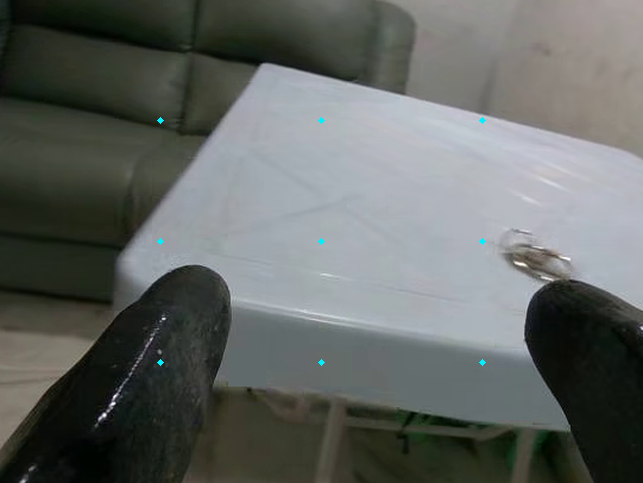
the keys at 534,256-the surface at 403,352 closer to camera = The surface at 403,352
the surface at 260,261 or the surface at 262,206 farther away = The surface at 262,206
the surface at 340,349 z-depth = 8in
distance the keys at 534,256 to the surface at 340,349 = 7in
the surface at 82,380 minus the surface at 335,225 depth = -10in
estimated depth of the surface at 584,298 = 3in
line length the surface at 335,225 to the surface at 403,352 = 4in
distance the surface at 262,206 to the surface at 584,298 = 9in
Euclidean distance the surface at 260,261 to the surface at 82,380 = 7in
